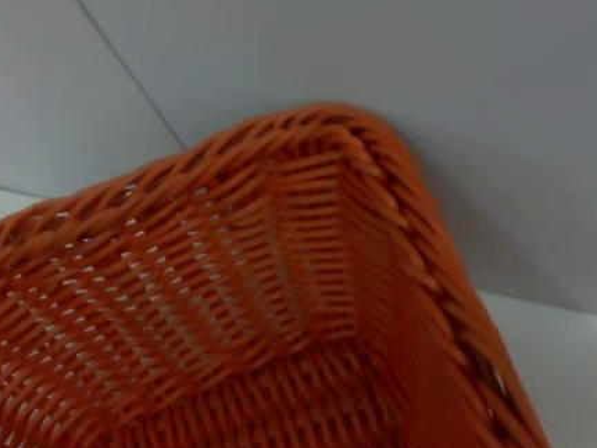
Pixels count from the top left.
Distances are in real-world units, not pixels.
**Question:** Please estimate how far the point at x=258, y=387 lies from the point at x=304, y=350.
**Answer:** Roughly 1.0 inches

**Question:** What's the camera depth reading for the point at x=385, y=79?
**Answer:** Roughly 9.4 inches

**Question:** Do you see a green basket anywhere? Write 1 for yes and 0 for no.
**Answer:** 0

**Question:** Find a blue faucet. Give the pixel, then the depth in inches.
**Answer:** Blue faucet not visible

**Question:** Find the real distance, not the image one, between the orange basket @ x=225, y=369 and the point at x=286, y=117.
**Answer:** Roughly 5.3 inches

